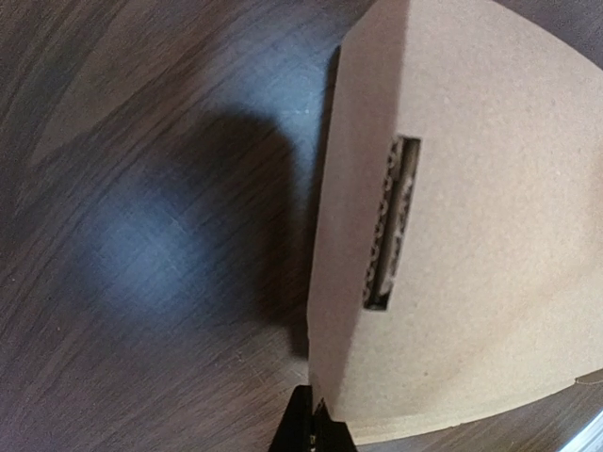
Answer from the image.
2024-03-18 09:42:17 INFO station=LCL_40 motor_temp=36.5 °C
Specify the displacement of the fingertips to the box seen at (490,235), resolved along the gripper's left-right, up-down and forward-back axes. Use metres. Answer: right: 0.041, up: 0.060, back: 0.003
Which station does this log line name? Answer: LCL_40
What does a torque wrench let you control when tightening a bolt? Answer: How much torque is applied
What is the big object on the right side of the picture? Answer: A cardboard box
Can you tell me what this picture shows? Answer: A close-up from above of a plain brown cardboard box with a slot in it, resting on a dark wood-grain surface, with the dark tip of a gripper at the bottom edge.
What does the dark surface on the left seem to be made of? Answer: Wood, or a wood-look material
